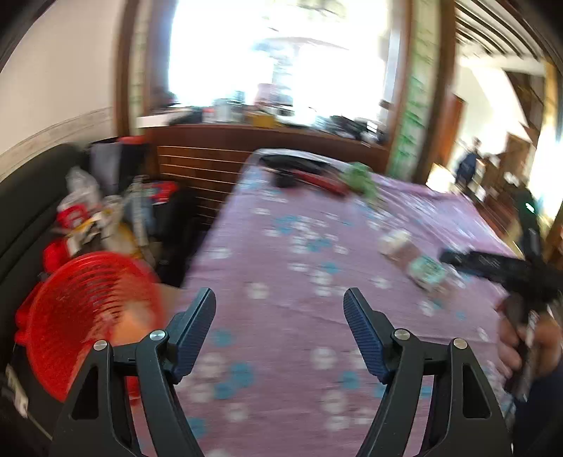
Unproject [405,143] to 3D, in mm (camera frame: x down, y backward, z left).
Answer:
(-473, -921, -657)

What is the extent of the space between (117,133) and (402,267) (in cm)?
147.5

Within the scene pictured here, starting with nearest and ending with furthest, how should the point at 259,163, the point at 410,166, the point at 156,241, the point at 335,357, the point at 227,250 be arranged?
1. the point at 335,357
2. the point at 227,250
3. the point at 259,163
4. the point at 156,241
5. the point at 410,166

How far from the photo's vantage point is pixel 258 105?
858 millimetres

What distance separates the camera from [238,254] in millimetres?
314

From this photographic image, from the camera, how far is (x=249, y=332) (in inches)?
8.52

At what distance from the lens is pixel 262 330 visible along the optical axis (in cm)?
22.1

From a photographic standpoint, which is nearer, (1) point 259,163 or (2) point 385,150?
(1) point 259,163

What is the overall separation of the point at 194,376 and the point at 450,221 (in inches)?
28.13

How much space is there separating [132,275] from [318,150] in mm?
807

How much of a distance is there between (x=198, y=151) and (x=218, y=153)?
0.357ft

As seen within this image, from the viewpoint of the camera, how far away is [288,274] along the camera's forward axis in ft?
0.974

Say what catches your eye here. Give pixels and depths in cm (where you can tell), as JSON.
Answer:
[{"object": "red mesh basket", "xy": [84, 323]}, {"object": "black sofa", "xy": [21, 197]}, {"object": "cluttered wooden sill", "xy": [267, 130], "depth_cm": 80.6}]

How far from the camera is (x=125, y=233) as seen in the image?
25.11 inches

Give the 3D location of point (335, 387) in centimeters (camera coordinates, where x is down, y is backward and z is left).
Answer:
(15.5, -17.3, -5.5)

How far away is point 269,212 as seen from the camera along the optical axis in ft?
1.375

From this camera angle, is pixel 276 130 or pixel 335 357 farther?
pixel 276 130

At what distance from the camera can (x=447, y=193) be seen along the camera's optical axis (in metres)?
0.653
